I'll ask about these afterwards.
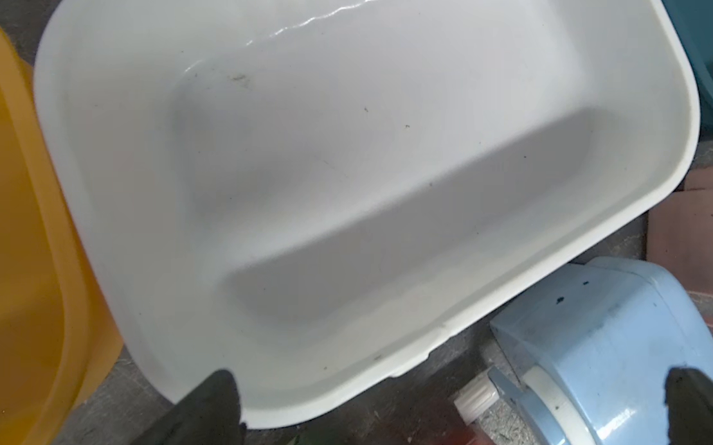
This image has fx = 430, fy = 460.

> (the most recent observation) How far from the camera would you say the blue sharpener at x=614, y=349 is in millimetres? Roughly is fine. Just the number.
149
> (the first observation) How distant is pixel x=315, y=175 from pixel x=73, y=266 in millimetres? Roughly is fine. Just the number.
99
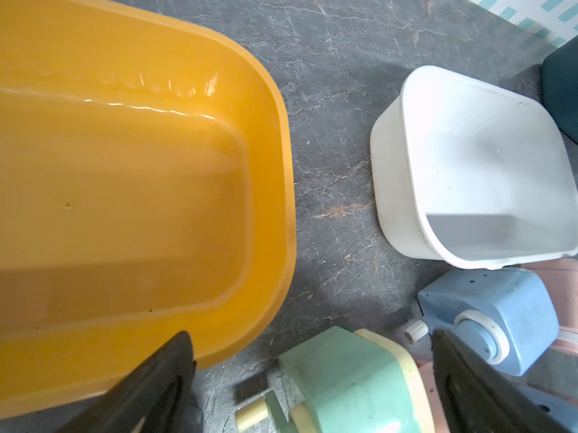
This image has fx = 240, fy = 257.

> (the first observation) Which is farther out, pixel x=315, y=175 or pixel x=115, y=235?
pixel x=315, y=175
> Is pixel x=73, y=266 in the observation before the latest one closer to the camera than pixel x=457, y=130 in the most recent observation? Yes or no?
yes
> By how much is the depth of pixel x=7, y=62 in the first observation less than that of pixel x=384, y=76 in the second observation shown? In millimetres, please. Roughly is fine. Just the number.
113
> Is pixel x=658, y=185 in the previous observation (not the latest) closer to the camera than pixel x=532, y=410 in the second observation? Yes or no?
no
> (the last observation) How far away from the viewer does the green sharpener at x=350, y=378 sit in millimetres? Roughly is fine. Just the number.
121
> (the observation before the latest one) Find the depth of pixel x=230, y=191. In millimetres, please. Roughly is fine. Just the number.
220
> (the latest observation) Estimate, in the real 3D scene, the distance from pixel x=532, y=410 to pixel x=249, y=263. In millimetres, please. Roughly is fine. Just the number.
155
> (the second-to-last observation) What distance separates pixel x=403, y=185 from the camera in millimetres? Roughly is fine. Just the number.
223
